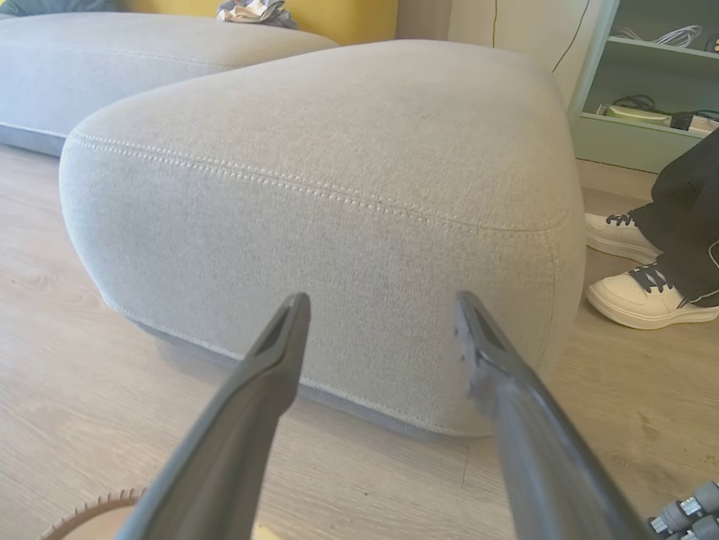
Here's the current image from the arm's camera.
Depth check: is the spot at (561, 211) in front of the spot at (687, 83) from the camera's point of view?
Answer:
yep
What distance separates the spot at (645, 125) from the camera?
Answer:
Maybe 1.255 metres.
From where the camera stands, is the spot at (297, 262) or the spot at (597, 93) closer?
Answer:
the spot at (297, 262)
Find out if the spot at (530, 513) is farther than 0.11 metres from the camera
Answer:
nope
What's the distance from my viewpoint to the spot at (291, 319)?
Answer:
Depth: 0.096 metres.
